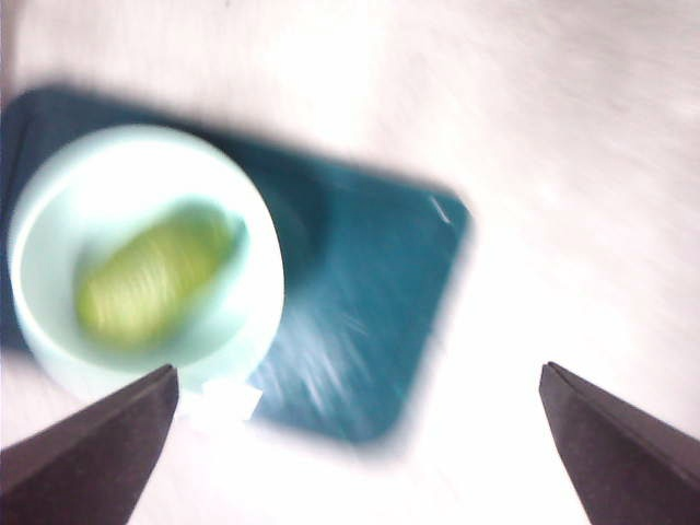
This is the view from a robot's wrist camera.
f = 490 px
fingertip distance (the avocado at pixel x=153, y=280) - 14.3 centimetres
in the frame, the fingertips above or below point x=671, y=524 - above
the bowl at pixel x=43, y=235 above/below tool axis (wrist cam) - up: 0.3 centimetres
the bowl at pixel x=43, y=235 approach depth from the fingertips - 10.7 centimetres
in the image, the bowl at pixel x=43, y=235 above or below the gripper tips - above
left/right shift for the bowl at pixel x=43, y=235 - left: 14.2 centimetres
